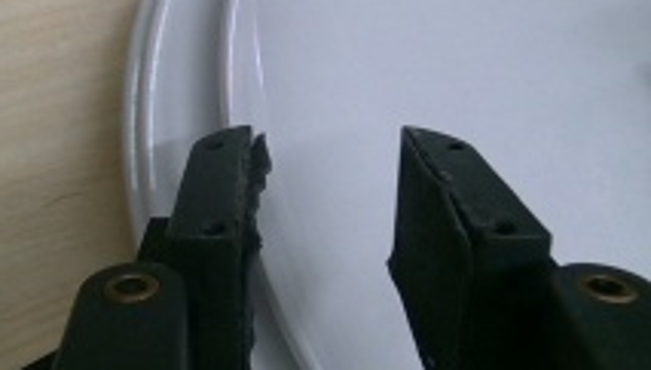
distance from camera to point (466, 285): 7.7 centimeters
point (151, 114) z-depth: 10.2 centimeters
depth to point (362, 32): 16.8 centimeters
